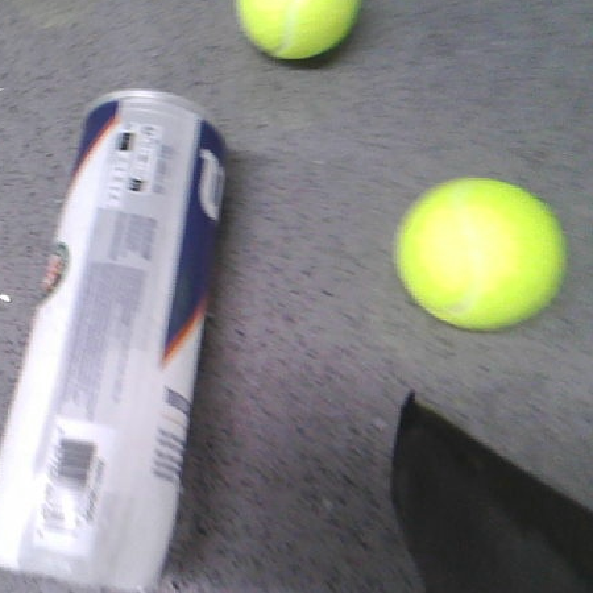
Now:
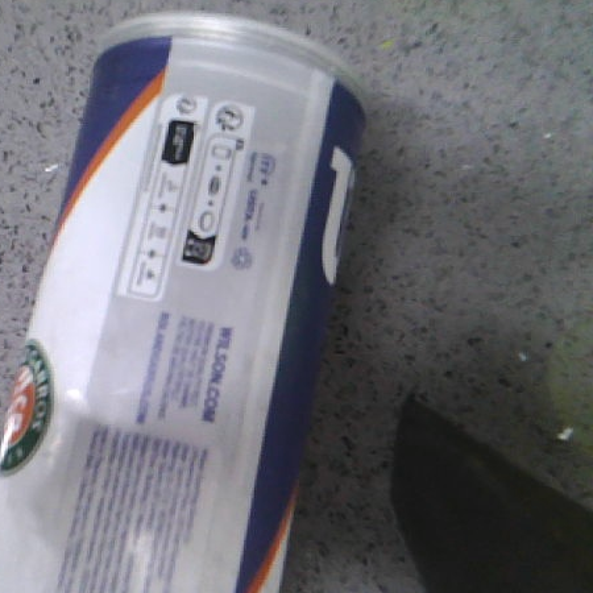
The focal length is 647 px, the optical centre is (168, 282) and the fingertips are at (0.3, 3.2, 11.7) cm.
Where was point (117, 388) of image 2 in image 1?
[101, 246]
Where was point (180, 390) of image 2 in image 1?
[131, 245]
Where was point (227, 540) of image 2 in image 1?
[158, 313]
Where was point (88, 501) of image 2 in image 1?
[87, 294]
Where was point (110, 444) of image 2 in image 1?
[97, 269]
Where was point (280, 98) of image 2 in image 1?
[173, 122]
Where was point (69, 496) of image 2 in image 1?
[77, 293]
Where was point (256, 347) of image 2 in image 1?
[168, 228]
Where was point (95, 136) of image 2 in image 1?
[86, 145]
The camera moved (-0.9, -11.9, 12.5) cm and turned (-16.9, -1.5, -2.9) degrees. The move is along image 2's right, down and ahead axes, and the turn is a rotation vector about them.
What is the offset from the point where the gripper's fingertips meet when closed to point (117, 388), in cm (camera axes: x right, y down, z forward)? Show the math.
Match in image 1: (101, 246)
Lens distortion: small
Corrected for the turn = (101, 246) rotated by (16.9, 1.5, 2.9) degrees = (122, 43)
Disparity in y = 43 − 388 = -345 px
Pixels from centre = 43 − 282 = -239 px
Depth = (focal length × move down − pixels from centre × move ahead) / disparity = (647 × (-11.9) − (-239) × 12.5) / (-345) = (-7699.3 − (-2987.5)) / (-345) = -4711.8 / (-345) = 13.7 cm
Right of the camera = (x − centre x) × depth / focal length = (117 − 168) × 13.7 / 647 = -1.1 cm
Down from the camera = (y − centre y) × depth / focal length = (388 − 282) × 13.7 / 647 = 2.2 cm
Offset = (right, down, depth) − fingertips = (-1.1, 2.2, 13.7) − (0.3, 3.2, 11.7) = (-1.4, -1.0, 2.0) cm
Between the fingers? no
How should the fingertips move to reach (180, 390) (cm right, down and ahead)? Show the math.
Match in image 1: (131, 245)
Lens distortion: small
Corrected for the turn = (131, 245) rotated by (16.9, 1.5, 2.9) degrees = (153, 43)
Disparity in y = 43 − 390 = -347 px
Pixels from centre = 43 − 282 = -239 px
Depth = (focal length × move down − pixels from centre × move ahead) / disparity = (647 × (-11.9) − (-239) × 12.5) / (-347) = (-7699.3 − (-2987.5)) / (-347) = -4711.8 / (-347) = 13.6 cm
Right of the camera = (x − centre x) × depth / focal length = (180 − 168) × 13.6 / 647 = 0.3 cm
Down from the camera = (y − centre y) × depth / focal length = (390 − 282) × 13.6 / 647 = 2.3 cm
Offset = (right, down, depth) − fingertips = (0.3, 2.3, 13.6) − (0.3, 3.2, 11.7) = (0.0, -0.9, 1.9) cm
Between the fingers? no
